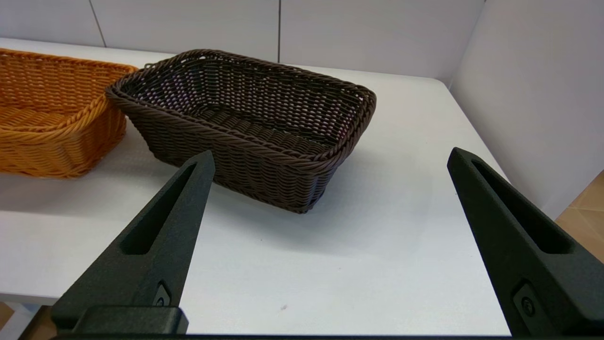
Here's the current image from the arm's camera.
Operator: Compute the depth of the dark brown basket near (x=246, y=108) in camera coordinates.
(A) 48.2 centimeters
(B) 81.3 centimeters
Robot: (A)
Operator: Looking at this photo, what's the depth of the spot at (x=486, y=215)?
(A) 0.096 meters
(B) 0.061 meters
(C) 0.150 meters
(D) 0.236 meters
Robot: (A)
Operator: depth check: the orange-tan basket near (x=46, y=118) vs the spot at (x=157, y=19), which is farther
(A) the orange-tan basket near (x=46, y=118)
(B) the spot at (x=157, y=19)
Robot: (B)
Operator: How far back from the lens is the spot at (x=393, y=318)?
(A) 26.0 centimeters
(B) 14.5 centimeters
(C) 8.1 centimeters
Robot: (A)
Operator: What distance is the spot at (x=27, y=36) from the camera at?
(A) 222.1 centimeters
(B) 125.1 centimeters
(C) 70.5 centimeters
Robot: (C)
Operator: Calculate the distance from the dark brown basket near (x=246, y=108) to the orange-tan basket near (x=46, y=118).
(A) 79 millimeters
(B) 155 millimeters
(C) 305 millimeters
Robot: (C)
